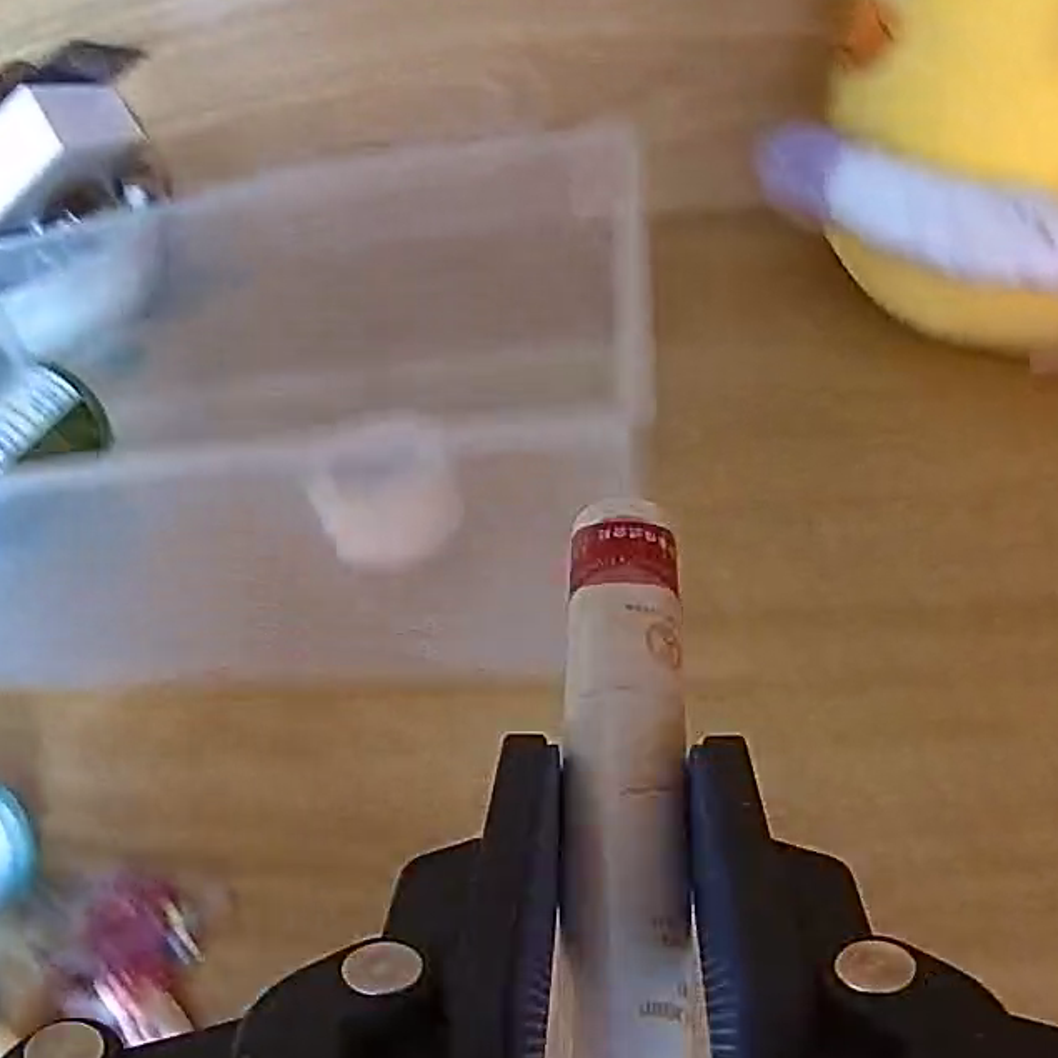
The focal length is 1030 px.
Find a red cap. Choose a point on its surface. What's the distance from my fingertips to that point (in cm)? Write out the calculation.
Where the fingertips would meet: pixel (619, 803), depth ≈ 12.9 cm
Red cap: pixel (625, 553), depth ≈ 13.9 cm
Forward = object depth - fingertip depth = 13.9 - 12.9 = 1.0 cm
Right of the fingertips ≈ 0.1 cm
Down from the fingertips ≈ -3.2 cm
Distance = sqrt(forward^2 + right^2 + down^2) = sqrt(1.0^2 + 0.1^2 + (-3.2)^2) = 3.4 cm
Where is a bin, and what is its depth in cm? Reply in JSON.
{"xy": [465, 580], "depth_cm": 21.9}
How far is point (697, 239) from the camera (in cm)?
40.7
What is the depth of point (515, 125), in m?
0.407
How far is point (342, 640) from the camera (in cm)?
23.5
